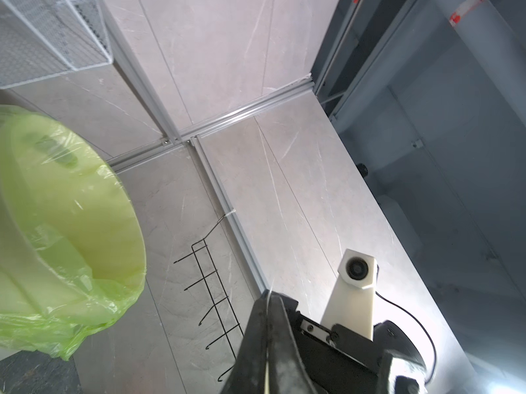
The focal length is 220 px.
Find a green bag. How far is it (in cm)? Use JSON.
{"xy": [50, 251], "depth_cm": 20.6}
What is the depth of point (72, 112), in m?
0.466
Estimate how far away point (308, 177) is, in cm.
76.4
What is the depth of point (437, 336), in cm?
68.0
